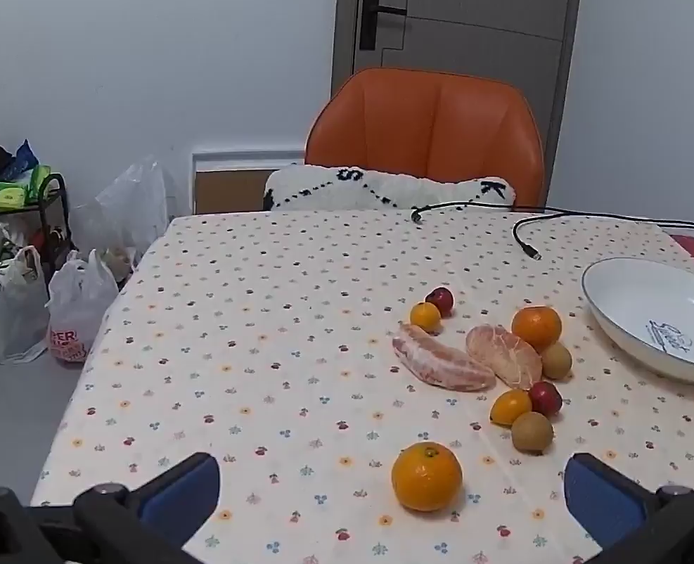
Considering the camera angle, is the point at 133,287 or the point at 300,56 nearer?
the point at 133,287

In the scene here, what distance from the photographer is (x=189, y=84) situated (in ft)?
5.532

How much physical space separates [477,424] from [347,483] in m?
0.102

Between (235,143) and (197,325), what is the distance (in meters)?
1.499

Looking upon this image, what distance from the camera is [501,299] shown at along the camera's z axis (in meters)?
0.490

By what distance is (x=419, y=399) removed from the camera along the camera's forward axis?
0.358 meters

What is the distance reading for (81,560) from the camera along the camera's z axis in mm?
81

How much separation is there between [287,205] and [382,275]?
488 millimetres

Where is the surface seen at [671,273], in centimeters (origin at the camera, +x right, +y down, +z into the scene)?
(35.1, -1.7, 49.2)

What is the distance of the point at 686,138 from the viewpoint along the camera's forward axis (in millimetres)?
1178

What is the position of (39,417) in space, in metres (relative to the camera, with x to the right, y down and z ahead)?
(-0.951, 0.384, 1.366)

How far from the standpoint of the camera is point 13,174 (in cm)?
157.9

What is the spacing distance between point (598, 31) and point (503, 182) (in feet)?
3.577

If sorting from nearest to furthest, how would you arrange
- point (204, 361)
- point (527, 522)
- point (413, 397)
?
point (527, 522) → point (413, 397) → point (204, 361)

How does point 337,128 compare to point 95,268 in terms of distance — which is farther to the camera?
point 95,268

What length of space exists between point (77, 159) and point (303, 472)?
72.43 inches

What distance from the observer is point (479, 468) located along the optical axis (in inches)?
11.78

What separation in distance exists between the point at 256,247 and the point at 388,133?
583mm

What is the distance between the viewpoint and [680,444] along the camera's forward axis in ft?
1.018

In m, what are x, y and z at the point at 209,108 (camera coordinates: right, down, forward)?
(-0.490, -0.613, 1.736)

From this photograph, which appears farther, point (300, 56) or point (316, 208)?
point (300, 56)

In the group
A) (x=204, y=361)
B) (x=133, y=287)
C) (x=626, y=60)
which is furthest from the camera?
(x=626, y=60)

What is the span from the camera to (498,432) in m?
0.328
